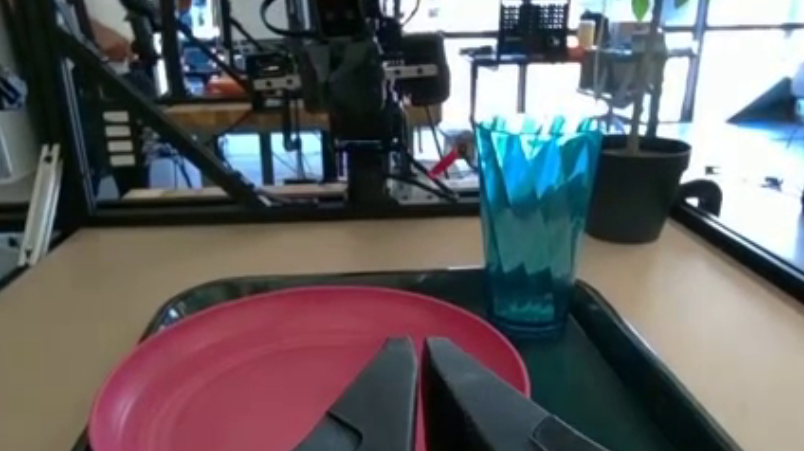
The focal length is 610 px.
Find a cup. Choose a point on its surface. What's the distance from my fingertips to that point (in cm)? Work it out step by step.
Where the fingertips would meet: pixel (430, 375), depth ≈ 10.9 cm
Cup: pixel (539, 154), depth ≈ 42.3 cm
Ahead = object depth − fingertip depth = 42.3 − 10.9 = 31.4 cm
Right of the fingertips ≈ 10.6 cm
Down from the fingertips ≈ -9.9 cm
Distance = √(ahead² + right² + down²) = √(31.4² + 10.6² + (-9.9)²) = 34.6 cm
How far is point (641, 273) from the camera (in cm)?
60.5
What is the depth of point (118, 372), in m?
0.37
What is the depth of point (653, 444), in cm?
35.6
